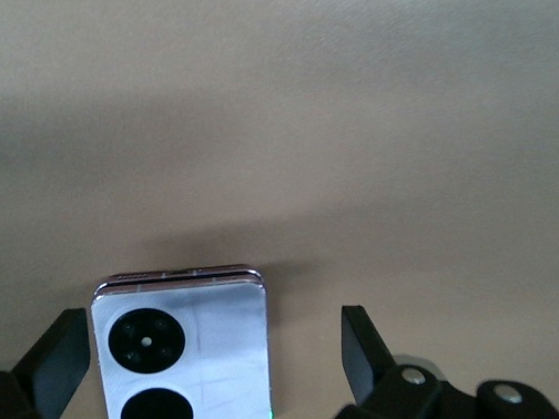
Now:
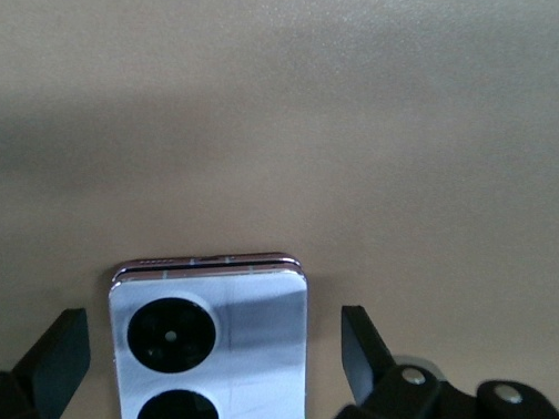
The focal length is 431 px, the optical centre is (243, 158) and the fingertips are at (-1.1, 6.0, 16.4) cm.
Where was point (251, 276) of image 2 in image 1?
[214, 287]
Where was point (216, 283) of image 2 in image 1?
[184, 294]
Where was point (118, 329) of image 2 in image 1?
[100, 337]
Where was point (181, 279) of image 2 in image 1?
[153, 292]
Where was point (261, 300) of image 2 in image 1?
[224, 308]
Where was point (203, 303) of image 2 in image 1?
[173, 312]
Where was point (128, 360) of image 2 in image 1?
[110, 364]
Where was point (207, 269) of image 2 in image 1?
[176, 282]
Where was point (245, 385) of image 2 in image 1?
[215, 382]
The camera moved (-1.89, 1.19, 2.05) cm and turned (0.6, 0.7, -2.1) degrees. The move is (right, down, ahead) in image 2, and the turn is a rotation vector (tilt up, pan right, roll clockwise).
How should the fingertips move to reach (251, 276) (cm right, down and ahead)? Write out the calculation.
Same point in image 1: (214, 287)
Lens distortion: small
With the camera's turn undone = (214, 287) rotated by (-0.6, -0.7, 2.1) degrees = (204, 291)
Shift in x = 204 − 251 = -47 px
Pixels from centre = 204 − 243 = -39 px
Depth = (focal length × move right − pixels from centre × move ahead) / shift = (431 × (-1.89) − (-39) × 2.05) / (-47) = (-814.59 − (-79.95)) / (-47) = -734.64 / (-47) = 15.6 cm
Right of the camera = (x − centre x) × depth / focal length = (251 − 243) × 15.6 / 431 = 0.3 cm
Down from the camera = (y − centre y) × depth / focal length = (276 − 158) × 15.6 / 431 = 4.3 cm
From the fingertips = (right, down, depth) − fingertips = (0.3, 4.3, 15.6) − (-1.1, 6.0, 16.4) = (1.4, -1.7, -0.8) cm
Between the fingers? maybe
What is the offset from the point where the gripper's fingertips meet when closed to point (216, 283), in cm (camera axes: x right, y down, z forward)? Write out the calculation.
Same point in image 1: (184, 294)
Lens distortion: small
With the camera's turn undone = (184, 294) rotated by (-0.6, -0.7, 2.1) degrees = (173, 297)
Shift in x = 173 − 216 = -43 px
Pixels from centre = 173 − 243 = -70 px
Depth = (focal length × move right − pixels from centre × move ahead) / shift = (431 × (-1.89) − (-70) × 2.05) / (-43) = (-814.59 − (-143.5)) / (-43) = -671.09 / (-43) = 15.6 cm
Right of the camera = (x − centre x) × depth / focal length = (216 − 243) × 15.6 / 431 = -1.0 cm
Down from the camera = (y − centre y) × depth / focal length = (283 − 158) × 15.6 / 431 = 4.5 cm
From the fingertips = (right, down, depth) − fingertips = (-1.0, 4.5, 15.6) − (-1.1, 6.0, 16.4) = (0.1, -1.5, -0.8) cm
Between the fingers? maybe
